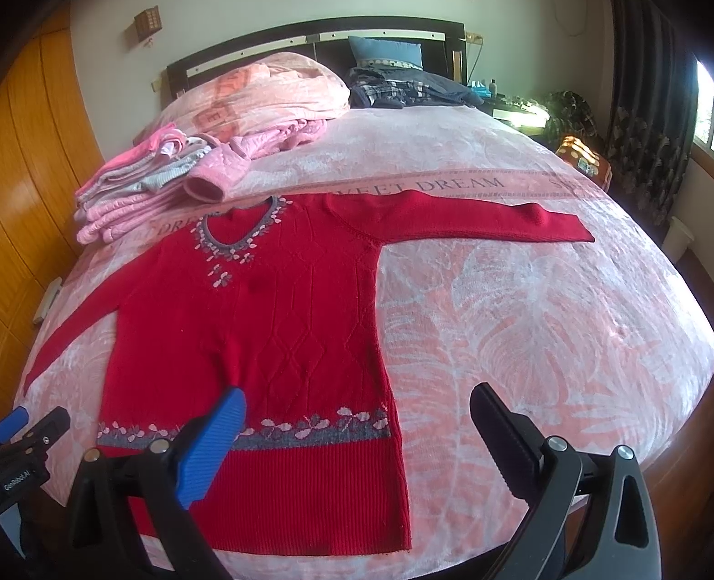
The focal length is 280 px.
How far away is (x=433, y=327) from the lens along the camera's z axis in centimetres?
30.9

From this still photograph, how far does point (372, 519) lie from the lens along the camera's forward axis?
17.7 cm

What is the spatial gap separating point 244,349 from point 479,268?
0.327m

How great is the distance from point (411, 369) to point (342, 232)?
24.7 cm

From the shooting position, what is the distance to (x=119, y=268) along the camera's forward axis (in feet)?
1.501

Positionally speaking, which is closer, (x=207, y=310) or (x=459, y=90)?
(x=207, y=310)

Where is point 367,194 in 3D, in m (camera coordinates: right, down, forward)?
(0.019, -0.183, 0.513)

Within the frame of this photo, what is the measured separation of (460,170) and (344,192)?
284 millimetres

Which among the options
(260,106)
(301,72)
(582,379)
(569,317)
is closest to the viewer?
(582,379)

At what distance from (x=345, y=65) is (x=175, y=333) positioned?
1.665 m

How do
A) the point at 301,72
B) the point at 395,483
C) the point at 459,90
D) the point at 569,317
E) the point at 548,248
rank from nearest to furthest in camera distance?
the point at 395,483 < the point at 569,317 < the point at 548,248 < the point at 301,72 < the point at 459,90

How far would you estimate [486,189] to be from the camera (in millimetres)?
522

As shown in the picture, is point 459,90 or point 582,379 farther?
point 459,90

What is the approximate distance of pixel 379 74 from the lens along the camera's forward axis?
1109 mm

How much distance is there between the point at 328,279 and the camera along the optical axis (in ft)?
1.208

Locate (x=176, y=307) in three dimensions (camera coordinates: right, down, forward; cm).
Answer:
(-27.1, 2.3, 35.8)

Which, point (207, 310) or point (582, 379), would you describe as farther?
point (207, 310)

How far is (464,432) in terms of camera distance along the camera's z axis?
0.221 meters

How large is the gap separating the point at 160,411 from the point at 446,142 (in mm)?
916

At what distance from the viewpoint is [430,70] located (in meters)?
1.364

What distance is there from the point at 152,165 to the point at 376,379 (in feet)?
2.408

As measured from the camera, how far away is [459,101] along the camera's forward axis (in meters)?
1.179

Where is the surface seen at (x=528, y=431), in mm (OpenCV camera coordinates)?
(56, 45, 70)
